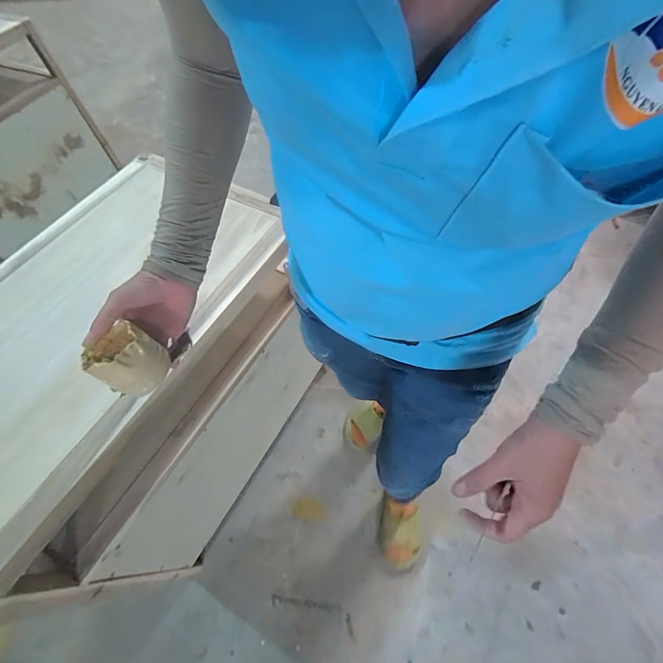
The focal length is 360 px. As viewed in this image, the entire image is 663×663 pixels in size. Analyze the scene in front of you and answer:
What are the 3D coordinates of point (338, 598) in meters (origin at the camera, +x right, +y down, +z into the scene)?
(0.020, 0.724, 0.972)

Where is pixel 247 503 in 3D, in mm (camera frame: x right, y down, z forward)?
(-259, 527, 1099)

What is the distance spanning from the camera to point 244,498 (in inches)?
43.42

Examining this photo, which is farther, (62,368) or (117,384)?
(62,368)

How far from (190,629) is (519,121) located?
49.60 inches

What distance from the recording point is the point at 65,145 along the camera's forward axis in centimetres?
169.9

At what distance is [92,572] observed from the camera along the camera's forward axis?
57.9cm

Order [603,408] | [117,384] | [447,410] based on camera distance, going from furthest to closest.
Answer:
1. [447,410]
2. [117,384]
3. [603,408]

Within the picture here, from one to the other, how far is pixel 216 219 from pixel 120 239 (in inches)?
17.68

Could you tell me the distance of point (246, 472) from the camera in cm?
102.9

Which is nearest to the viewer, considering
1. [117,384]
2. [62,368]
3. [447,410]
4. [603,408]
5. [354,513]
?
[603,408]

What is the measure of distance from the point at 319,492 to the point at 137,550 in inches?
22.55

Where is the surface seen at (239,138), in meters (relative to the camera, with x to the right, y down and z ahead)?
(-0.100, -0.208, 0.387)

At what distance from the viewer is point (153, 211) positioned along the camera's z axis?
78.3 centimetres

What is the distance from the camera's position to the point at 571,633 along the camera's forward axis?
918mm

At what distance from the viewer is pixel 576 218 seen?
16.3cm

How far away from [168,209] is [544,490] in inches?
17.58

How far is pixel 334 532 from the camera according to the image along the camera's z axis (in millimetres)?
1069

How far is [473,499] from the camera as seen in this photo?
1065 millimetres

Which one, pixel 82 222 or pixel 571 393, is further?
pixel 82 222

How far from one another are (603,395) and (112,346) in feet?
1.533

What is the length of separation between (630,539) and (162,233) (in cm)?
142.4

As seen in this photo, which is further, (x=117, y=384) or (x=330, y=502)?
(x=330, y=502)
